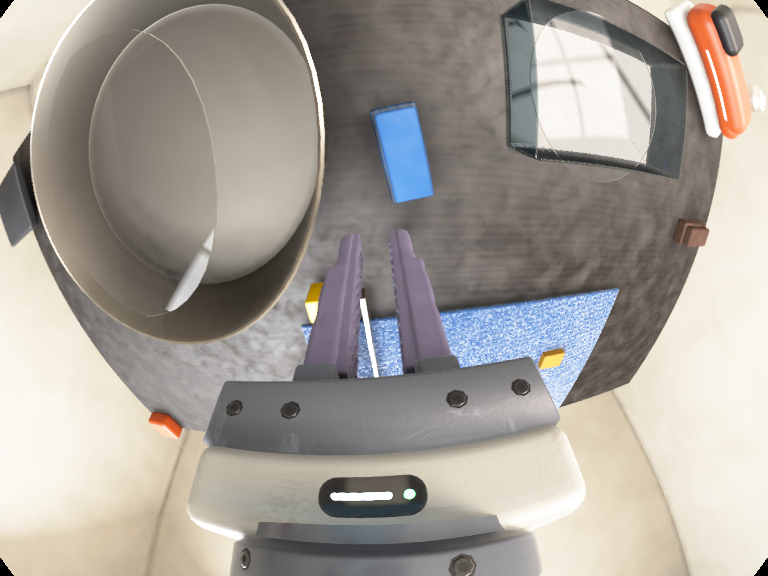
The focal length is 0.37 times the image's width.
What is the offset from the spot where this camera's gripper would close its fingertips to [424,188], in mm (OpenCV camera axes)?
(47, -78, 115)

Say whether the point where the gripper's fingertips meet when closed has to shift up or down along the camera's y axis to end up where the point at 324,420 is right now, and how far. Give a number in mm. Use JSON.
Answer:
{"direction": "down", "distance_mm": 54}

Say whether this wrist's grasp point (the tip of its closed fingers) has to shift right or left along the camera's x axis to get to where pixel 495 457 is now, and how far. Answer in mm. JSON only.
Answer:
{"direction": "right", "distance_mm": 26}

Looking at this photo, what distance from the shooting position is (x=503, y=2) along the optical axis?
0.18 metres

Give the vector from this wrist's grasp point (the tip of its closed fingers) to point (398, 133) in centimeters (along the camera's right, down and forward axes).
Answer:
(1.9, -12.6, 8.2)

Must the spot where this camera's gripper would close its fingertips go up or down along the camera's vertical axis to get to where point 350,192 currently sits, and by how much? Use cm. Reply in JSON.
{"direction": "up", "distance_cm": 8.8}

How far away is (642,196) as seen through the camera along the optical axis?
0.32 meters

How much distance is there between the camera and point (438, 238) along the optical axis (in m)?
0.36

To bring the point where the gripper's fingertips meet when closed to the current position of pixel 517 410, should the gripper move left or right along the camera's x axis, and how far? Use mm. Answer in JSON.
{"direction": "right", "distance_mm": 33}

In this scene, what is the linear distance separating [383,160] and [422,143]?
0.153 ft

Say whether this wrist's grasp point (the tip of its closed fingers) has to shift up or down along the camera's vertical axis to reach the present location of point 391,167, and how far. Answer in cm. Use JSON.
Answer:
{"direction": "up", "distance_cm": 9.6}

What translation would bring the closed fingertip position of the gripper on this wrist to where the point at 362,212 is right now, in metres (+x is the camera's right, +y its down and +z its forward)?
(-0.021, -0.067, 0.172)

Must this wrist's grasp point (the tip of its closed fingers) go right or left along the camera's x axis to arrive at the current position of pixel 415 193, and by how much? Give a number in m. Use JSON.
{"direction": "right", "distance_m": 0.038}

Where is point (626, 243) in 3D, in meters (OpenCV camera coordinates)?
(0.429, -0.079, 0.367)

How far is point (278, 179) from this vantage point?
0.993 feet

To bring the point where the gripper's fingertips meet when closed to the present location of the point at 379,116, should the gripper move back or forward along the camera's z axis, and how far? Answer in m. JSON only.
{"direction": "forward", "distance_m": 0.072}

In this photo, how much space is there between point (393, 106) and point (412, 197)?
0.10 m

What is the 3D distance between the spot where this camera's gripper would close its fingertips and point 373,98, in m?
0.20

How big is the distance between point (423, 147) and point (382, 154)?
45 millimetres

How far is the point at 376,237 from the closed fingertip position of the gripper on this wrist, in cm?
19.6
